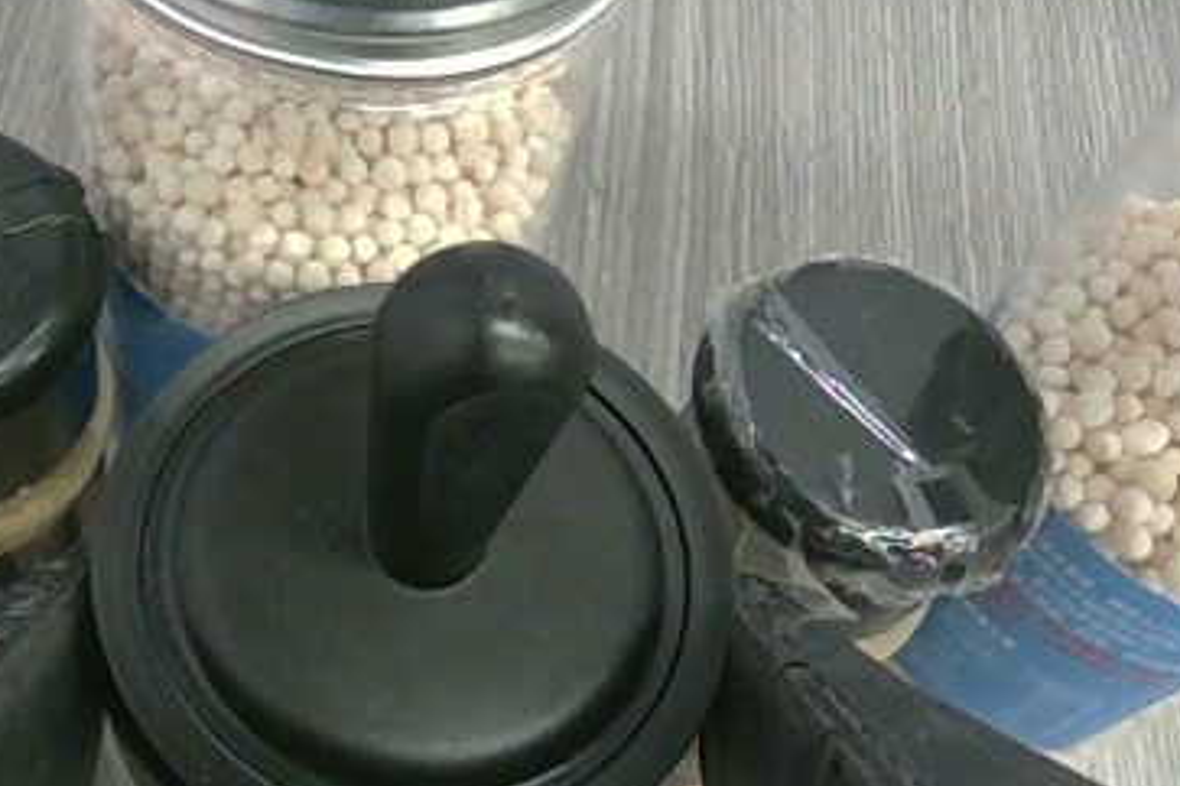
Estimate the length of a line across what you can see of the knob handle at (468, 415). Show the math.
Real span ≈ 1.5 cm
Edge pixels: (372, 413), (567, 419)
Apparent span = √((567 − 372)² + (419 − 413)²) = 195 px
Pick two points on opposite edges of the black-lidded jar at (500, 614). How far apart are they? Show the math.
Real span ≈ 5.9 cm
Edge pixels: (119, 744), (722, 539)
Apparent span = √((722 − 119)² + (744 − 539)²) = 637 px
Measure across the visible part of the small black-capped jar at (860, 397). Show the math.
Real span ≈ 4.1 cm
Edge pixels: (819, 261), (926, 609)
Apparent span = √((926 − 819)² + (609 − 261)²) = 364 px
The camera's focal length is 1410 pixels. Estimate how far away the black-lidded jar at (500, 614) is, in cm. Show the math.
Depth = focal length × real span / apparent span = 1410 × 5.9 / 637 = 13.1 cm
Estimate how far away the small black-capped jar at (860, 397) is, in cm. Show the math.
Depth = focal length × real span / apparent span = 1410 × 4.1 / 364 = 15.9 cm
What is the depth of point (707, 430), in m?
0.15
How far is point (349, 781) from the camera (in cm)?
12.2
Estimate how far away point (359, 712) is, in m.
0.12
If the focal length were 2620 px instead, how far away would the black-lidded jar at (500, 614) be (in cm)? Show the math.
Depth = focal length × real span / apparent span = 2620 × 5.9 / 637 = 24.3 cm
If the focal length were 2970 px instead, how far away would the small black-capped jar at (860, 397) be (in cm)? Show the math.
Depth = focal length × real span / apparent span = 2970 × 4.1 / 364 = 33.5 cm
